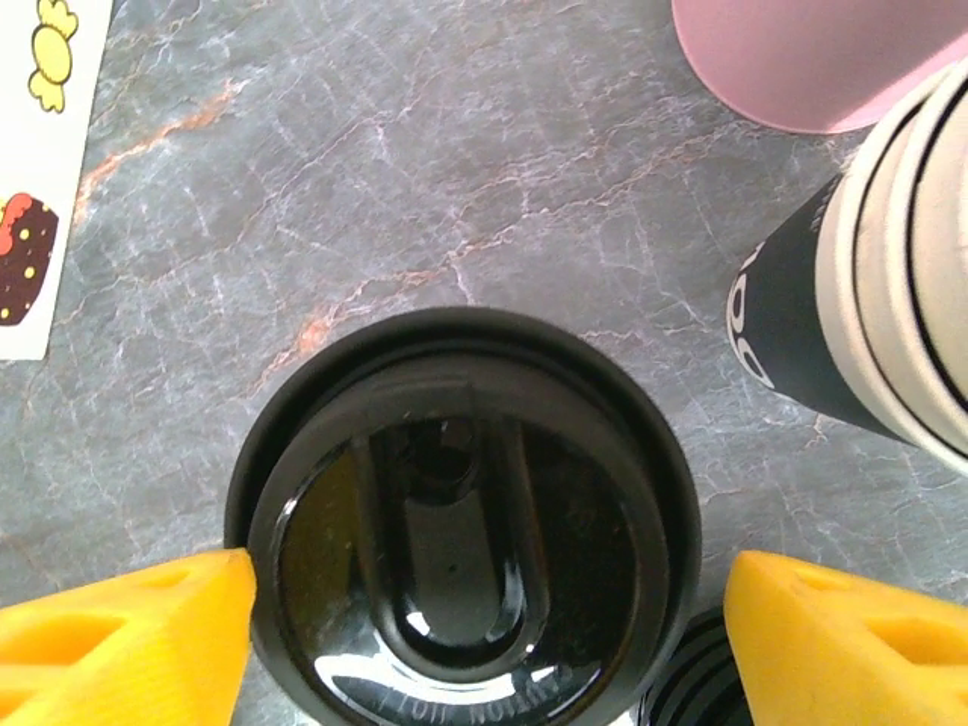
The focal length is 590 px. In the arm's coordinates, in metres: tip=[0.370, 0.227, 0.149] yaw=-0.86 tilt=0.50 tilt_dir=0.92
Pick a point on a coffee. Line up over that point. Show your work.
Coffee: pixel (462, 522)
Spot straight below the gripper: (495, 572)
Offset right in the picture ≈ -0.006 m
Offset up in the picture ≈ 0.009 m
Picture right, in the arm's axes = (cos(yaw), sin(yaw)) = (cos(-0.86), sin(-0.86)) = (0.652, -0.758)
Picture up, in the arm's axes = (-sin(yaw), cos(yaw)) = (0.758, 0.652)
Move = offset right × picture right + offset up × picture up = -0.006 × (0.652, -0.758) + 0.009 × (0.758, 0.652) = (0.003, 0.010) m
New position = tip + move = (0.370, 0.227) + (0.003, 0.010) = (0.373, 0.237) m
Length of the move = √(0.003² + 0.010²) = 0.010 m
Lined up to begin with (within 0.02 m)? 0.010 < 0.02, so yes
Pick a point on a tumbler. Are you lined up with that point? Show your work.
Tumbler: pixel (825, 53)
Spot straight below the gripper: (495, 572)
Offset right in the picture ≈ 0.089 m
Offset up in the picture ≈ 0.128 m
Picture right, in the arm's axes = (cos(yaw), sin(yaw)) = (cos(-0.86), sin(-0.86)) = (0.652, -0.758)
Picture up, in the arm's axes = (-sin(yaw), cos(yaw)) = (0.758, 0.652)
Move = offset right × picture right + offset up × picture up = 0.089 × (0.652, -0.758) + 0.128 × (0.758, 0.652) = (0.155, 0.016) m
New position = tip + move = (0.370, 0.227) + (0.155, 0.016) = (0.525, 0.243) m
Length of the move = √(0.155² + 0.016²) = 0.156 m
Lined up (within 0.02 m)? 0.156 ≥ 0.02, so no
